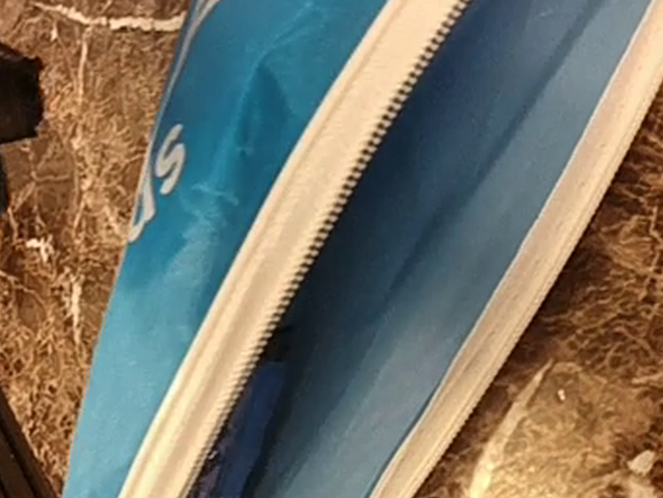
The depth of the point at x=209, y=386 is 115 millimeters.
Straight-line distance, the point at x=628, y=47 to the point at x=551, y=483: 97 millimeters.
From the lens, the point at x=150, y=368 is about 124 millimeters away.
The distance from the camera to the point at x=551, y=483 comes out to 139 millimeters.
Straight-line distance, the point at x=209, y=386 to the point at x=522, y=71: 98 millimeters.
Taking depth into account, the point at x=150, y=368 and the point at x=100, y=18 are 225 millimeters apart.
